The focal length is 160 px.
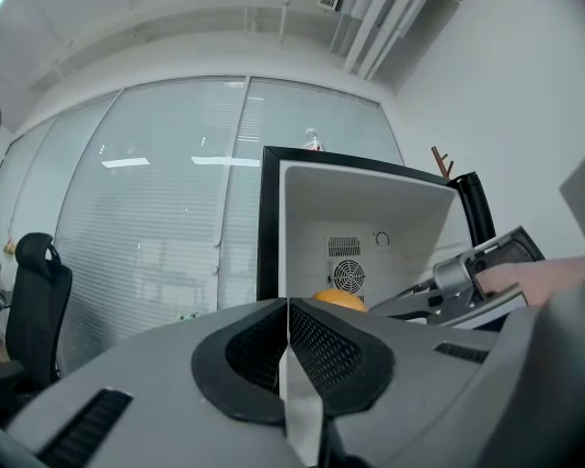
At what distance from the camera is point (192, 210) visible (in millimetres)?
634

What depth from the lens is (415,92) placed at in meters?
0.91

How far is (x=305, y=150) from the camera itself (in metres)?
0.20

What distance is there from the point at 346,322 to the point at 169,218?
777 millimetres

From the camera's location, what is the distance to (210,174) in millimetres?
675

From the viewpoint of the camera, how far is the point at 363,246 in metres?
0.41

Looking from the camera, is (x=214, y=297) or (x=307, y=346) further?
(x=214, y=297)

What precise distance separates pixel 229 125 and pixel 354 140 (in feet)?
2.40

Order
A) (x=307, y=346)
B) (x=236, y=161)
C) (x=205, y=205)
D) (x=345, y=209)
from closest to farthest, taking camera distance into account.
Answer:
(x=307, y=346) → (x=345, y=209) → (x=205, y=205) → (x=236, y=161)

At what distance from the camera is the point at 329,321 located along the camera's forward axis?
0.08m

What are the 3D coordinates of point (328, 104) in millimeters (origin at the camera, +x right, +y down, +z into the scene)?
(250, -870, 915)

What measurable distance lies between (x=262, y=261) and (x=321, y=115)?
3.500 feet

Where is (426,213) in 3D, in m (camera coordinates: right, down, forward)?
(0.308, -0.041, 0.320)

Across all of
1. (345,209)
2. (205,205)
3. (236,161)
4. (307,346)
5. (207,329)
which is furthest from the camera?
(236,161)

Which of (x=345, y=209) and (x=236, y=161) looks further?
(x=236, y=161)

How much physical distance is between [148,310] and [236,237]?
1.639ft

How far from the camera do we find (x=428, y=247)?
0.33 meters

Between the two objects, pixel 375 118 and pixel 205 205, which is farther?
pixel 375 118

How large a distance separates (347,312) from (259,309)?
5.2 centimetres

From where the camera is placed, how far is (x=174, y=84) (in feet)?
2.43

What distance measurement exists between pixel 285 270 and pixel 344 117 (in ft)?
3.75

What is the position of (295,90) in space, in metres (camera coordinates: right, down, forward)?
(0.026, -0.983, 0.896)

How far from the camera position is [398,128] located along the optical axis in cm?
98.7
